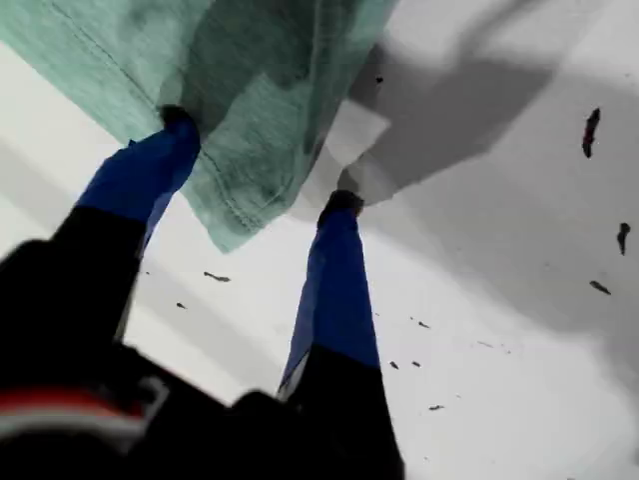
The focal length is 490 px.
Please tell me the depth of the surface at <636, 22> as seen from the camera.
Its depth is about 9.6 cm.
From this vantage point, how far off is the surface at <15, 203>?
It's 22.2 cm away.
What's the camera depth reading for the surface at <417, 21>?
The depth is 10.9 cm.
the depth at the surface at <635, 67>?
10.1 cm or so.
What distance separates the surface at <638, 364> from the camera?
Its depth is about 15.0 cm.
